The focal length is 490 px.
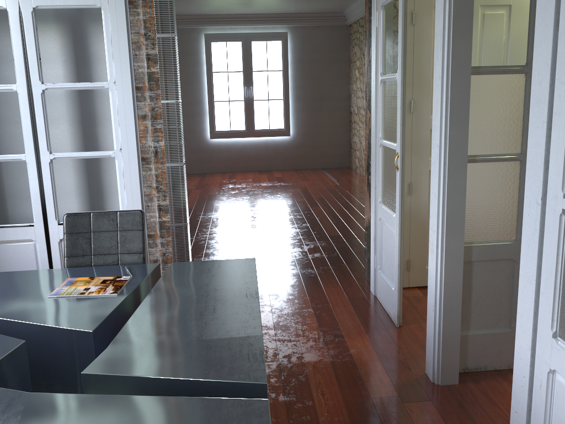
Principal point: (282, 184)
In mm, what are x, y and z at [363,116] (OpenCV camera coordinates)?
(1450, -1228, 8765)

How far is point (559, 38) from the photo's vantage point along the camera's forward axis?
1.45 meters

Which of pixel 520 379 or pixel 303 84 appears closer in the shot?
pixel 520 379

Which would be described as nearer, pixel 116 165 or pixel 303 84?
pixel 116 165

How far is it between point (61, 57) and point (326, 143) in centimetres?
697

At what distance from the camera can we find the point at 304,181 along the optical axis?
27.8ft

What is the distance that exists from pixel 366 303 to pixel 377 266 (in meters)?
0.28

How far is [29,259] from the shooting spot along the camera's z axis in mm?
3202

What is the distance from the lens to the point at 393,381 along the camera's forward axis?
2.58 meters

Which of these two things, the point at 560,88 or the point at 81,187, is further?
the point at 81,187

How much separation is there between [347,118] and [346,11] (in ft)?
6.63

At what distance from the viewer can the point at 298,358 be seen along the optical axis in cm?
284

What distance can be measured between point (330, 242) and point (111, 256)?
9.12ft

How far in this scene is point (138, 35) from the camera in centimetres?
299

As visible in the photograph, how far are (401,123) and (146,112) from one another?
158 centimetres

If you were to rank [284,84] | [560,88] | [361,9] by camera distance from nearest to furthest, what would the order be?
[560,88] → [361,9] → [284,84]

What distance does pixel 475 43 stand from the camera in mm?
2345

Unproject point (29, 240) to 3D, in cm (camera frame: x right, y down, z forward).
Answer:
(-165, 36, 318)

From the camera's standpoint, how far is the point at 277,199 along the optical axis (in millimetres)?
7164

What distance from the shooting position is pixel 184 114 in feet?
31.2

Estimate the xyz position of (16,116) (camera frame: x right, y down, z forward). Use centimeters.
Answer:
(-183, -47, 336)

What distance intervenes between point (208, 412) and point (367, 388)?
4.66 feet

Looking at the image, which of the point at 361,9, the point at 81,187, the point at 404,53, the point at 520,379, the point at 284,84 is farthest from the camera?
the point at 284,84
